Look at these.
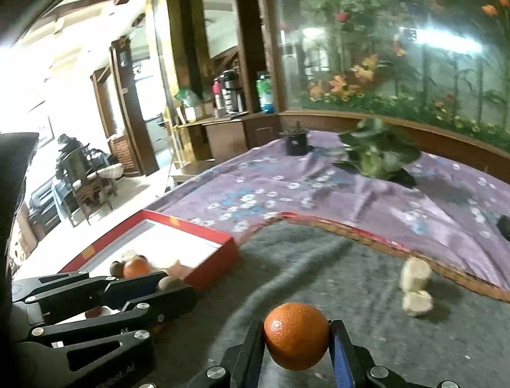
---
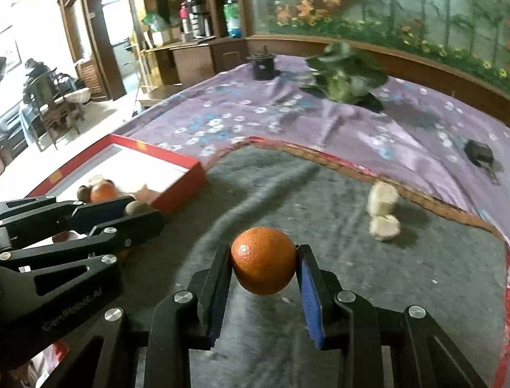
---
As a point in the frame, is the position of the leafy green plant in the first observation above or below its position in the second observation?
below
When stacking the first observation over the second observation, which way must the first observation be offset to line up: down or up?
up
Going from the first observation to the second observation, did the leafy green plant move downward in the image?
no
